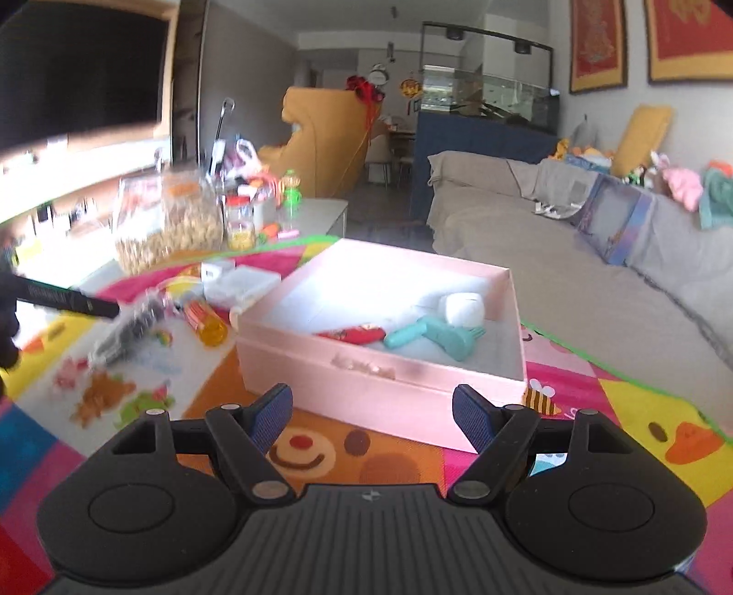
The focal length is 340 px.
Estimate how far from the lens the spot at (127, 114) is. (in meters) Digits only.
1.68

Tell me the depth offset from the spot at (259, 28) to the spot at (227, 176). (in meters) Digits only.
-1.83

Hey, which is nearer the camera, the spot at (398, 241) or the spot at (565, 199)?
spot at (565, 199)

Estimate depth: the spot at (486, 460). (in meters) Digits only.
0.07

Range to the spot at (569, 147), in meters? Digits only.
1.58

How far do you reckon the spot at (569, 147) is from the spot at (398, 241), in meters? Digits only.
1.20

